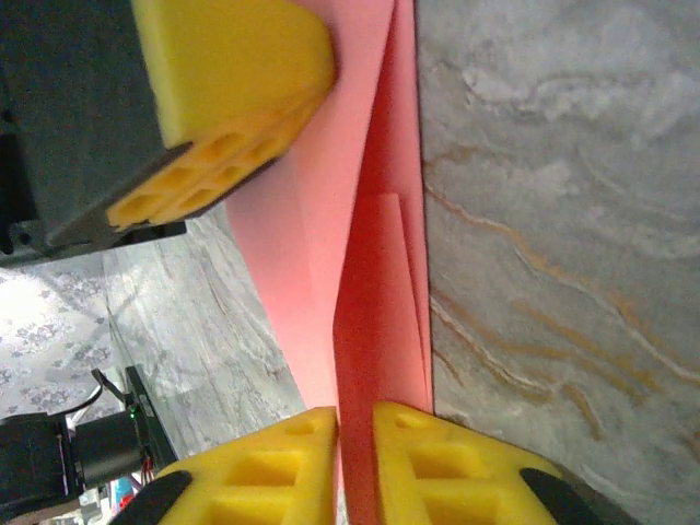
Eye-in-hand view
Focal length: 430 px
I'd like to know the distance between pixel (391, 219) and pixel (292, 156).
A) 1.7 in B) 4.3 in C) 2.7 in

A

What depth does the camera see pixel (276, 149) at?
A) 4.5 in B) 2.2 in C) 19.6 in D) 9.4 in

A

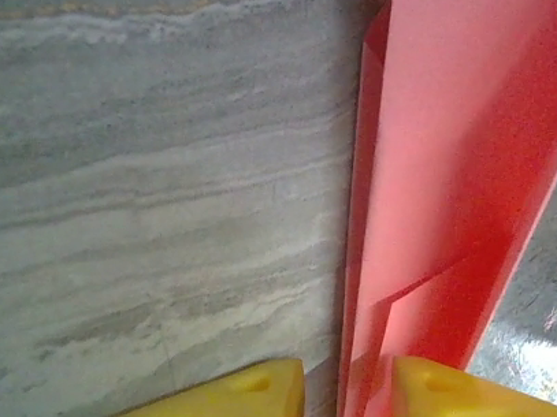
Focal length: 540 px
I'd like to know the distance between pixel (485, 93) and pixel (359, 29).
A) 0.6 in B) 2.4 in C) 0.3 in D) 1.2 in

D

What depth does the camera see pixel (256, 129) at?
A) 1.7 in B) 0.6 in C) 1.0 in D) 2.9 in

D

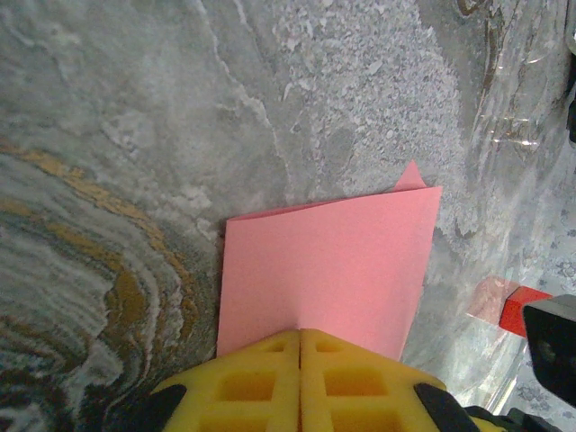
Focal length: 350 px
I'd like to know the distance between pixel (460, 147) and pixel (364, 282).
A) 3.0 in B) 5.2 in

A

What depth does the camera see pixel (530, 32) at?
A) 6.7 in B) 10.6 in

A

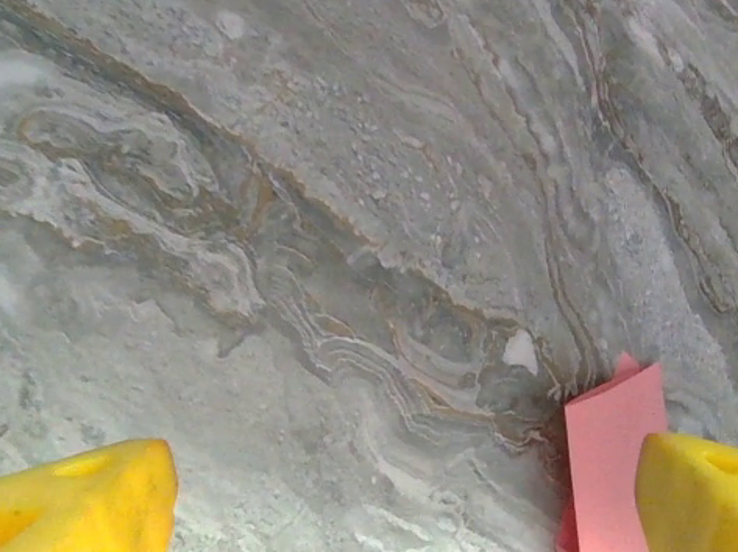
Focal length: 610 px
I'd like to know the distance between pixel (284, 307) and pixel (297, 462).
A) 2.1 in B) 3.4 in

A

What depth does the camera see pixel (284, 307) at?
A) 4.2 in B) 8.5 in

B

